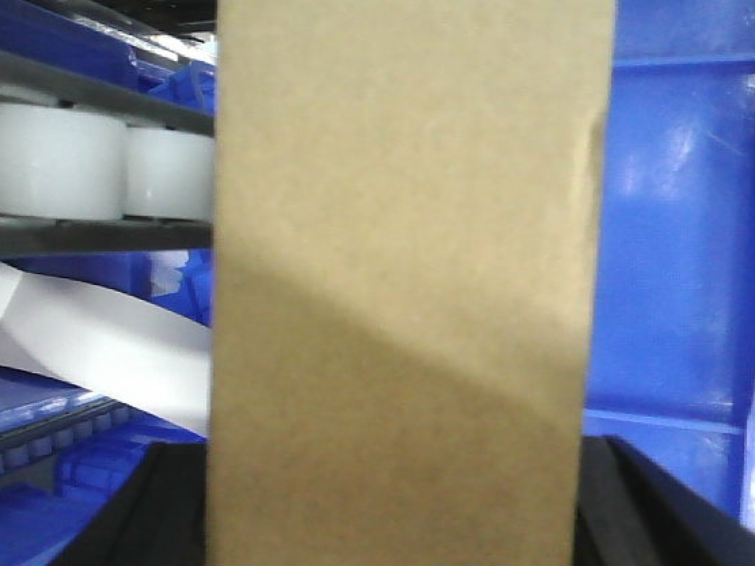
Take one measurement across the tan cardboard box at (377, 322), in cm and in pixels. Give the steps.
Actual size ≈ 4.6 cm
Opposite edges: (216, 319), (590, 328)
Apparent size = √((590 - 216)² + (328 - 319)²) = 374 px
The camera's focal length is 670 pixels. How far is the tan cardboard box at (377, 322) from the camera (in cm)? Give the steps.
Depth = focal length × actual size / apparent size = 670 × 4.6 / 374 = 8.2 cm
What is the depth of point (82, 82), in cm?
11.1
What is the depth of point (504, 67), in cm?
8.0
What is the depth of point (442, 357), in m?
0.083
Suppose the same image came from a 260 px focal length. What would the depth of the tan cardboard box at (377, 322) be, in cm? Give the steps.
Depth = focal length × actual size / apparent size = 260 × 4.6 / 374 = 3.2 cm
